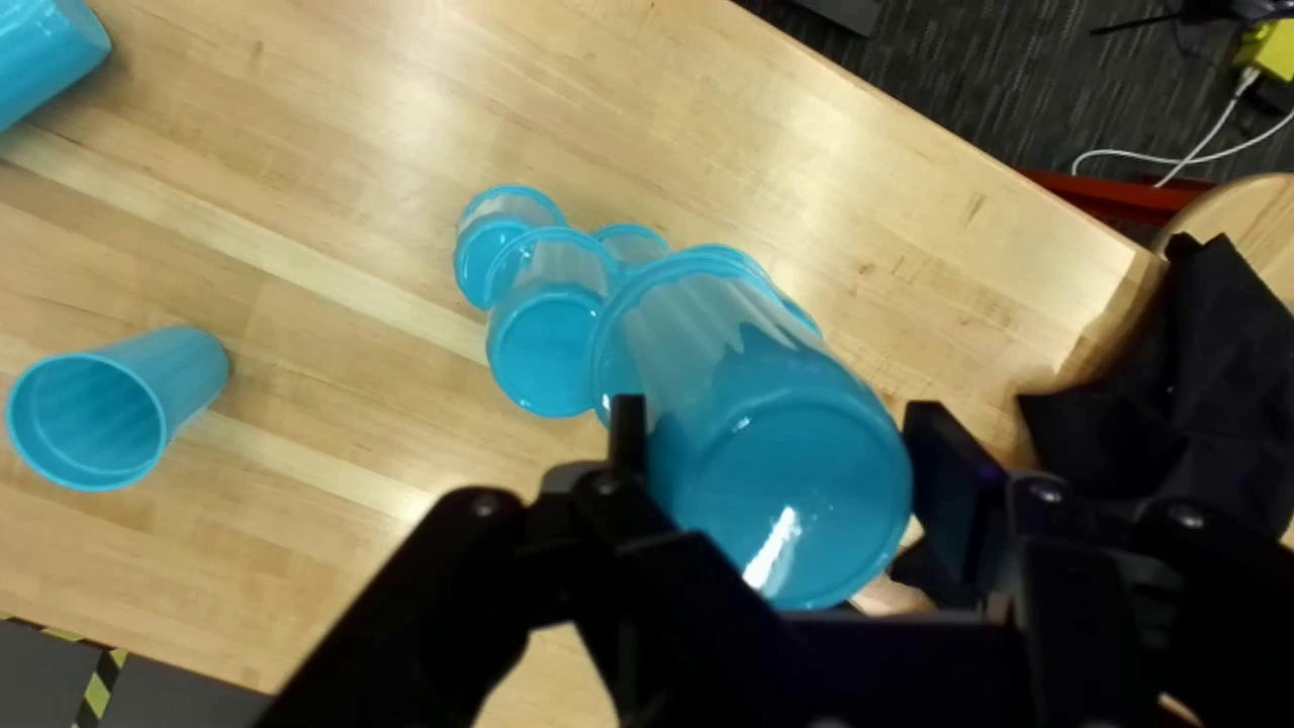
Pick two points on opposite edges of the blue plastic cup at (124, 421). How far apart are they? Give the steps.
True size ~ 7.2 cm
Opposite edges: (105, 347), (139, 478)
Size in pixels = sqrt((139 - 105)**2 + (478 - 347)**2) = 135 px
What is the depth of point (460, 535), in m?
0.105
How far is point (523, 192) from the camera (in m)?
0.476
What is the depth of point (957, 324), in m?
0.552
